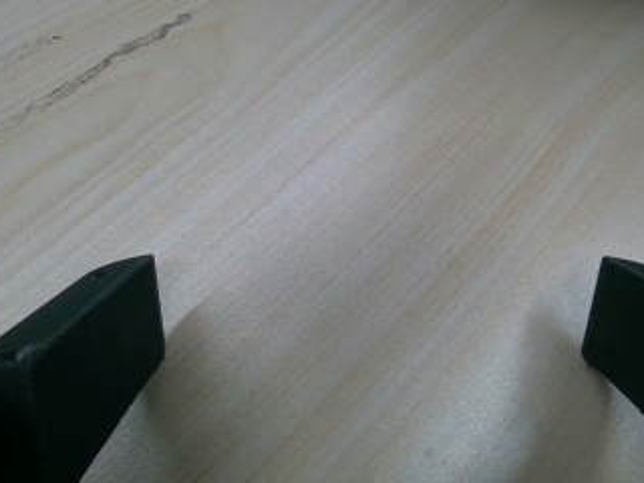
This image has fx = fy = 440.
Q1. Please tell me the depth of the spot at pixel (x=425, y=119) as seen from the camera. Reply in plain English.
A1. The range from the camera to the spot at pixel (x=425, y=119) is 129 mm.

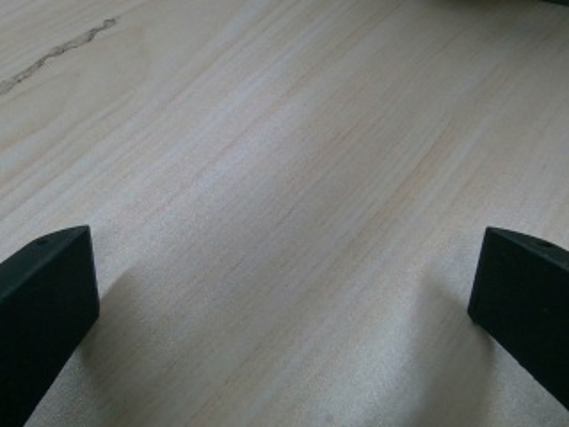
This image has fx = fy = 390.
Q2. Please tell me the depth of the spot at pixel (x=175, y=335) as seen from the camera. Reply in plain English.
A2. The range from the camera to the spot at pixel (x=175, y=335) is 95 mm.

